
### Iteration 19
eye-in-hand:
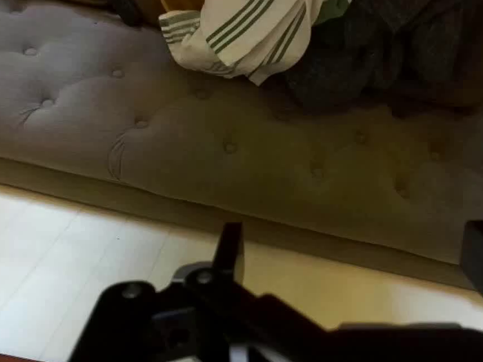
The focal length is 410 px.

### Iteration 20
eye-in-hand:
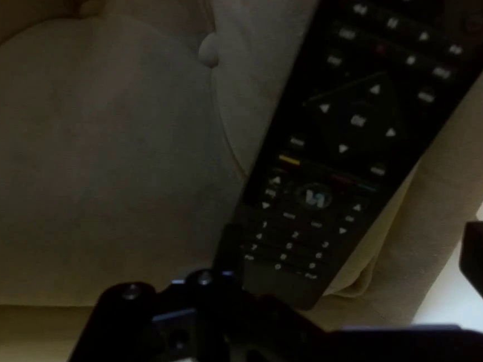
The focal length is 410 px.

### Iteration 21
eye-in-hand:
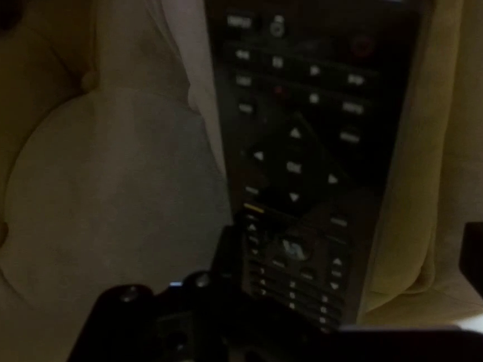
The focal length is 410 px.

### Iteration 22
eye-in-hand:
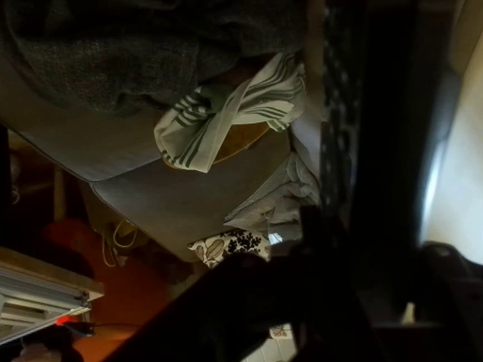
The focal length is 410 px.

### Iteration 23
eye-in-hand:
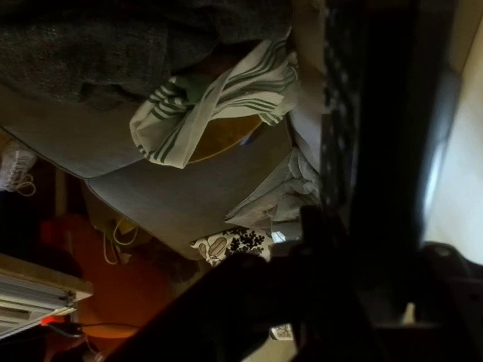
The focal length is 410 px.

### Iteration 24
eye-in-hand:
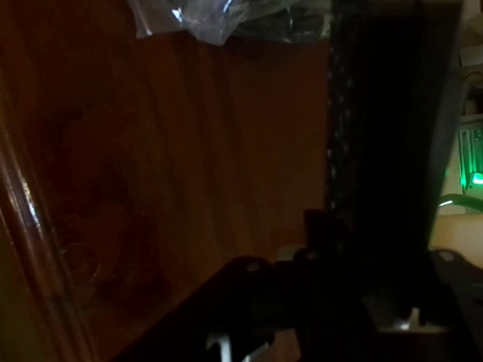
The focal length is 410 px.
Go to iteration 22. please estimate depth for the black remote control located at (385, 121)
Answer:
The black remote control located at (385, 121) sits about 9.5 cm away.
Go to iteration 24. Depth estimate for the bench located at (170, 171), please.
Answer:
21.0 cm from the camera.
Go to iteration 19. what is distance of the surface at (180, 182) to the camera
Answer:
The camera is 68.0 cm from the surface at (180, 182).
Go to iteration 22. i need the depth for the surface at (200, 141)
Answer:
Looks like 65.2 cm.
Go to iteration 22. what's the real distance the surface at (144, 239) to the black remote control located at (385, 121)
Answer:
Just about 159.1 cm.
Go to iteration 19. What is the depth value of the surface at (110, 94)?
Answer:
Maybe 74.4 cm.
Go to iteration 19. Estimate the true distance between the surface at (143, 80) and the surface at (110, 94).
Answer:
That's roughly 6.8 cm.
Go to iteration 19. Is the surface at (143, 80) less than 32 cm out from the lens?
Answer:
No.
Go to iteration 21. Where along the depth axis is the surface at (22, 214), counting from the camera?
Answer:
It's 27.0 cm away.
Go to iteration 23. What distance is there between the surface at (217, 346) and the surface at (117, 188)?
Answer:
Just about 110.6 cm.
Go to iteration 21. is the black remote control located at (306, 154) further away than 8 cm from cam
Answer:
Yes.
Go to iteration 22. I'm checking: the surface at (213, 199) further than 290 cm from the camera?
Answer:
No.
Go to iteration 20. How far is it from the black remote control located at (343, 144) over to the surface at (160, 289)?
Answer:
I get 13.8 cm.
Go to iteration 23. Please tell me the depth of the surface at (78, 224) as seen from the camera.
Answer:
I'd estimate 145.8 cm.
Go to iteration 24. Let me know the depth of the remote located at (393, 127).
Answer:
Estimated at 10.2 cm.
